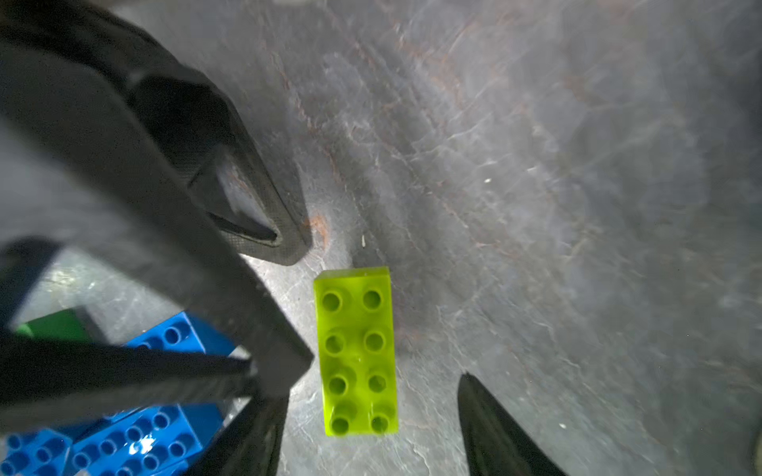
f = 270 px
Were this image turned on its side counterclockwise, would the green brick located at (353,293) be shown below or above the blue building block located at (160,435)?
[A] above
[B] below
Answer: A
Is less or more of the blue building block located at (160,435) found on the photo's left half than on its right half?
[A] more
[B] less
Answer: A
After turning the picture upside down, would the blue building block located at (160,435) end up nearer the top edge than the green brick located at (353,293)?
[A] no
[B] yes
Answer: B
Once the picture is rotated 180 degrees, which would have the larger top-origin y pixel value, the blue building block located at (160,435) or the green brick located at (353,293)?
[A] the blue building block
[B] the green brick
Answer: B
